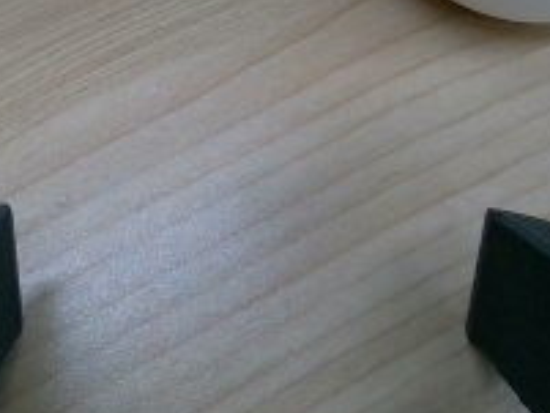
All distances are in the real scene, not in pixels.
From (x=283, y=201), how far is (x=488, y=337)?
0.043 m

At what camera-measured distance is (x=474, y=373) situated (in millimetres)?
108

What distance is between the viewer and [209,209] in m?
0.115

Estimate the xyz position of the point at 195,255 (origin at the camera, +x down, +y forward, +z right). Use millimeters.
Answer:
(9, 111, -15)

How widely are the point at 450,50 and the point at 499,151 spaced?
0.090 ft

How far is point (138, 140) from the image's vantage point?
0.394ft

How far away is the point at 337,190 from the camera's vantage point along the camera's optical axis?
121 mm

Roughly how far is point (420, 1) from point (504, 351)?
0.293ft

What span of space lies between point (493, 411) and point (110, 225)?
0.074 metres

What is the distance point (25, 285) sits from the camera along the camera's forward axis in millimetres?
104

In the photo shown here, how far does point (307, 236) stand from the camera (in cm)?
11.6

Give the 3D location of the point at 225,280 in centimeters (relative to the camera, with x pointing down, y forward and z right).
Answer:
(1.4, 10.9, -0.9)

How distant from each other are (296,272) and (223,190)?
22mm

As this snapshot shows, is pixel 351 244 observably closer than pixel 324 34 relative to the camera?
Yes

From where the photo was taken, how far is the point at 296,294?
0.361 feet

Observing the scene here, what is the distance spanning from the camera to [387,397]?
4.09 inches

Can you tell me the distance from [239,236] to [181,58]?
45 mm

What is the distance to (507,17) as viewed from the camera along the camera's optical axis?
13.5cm

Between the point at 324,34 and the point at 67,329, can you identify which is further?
the point at 324,34

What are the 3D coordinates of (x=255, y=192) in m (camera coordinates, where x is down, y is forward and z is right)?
(-0.003, 0.118, -0.004)
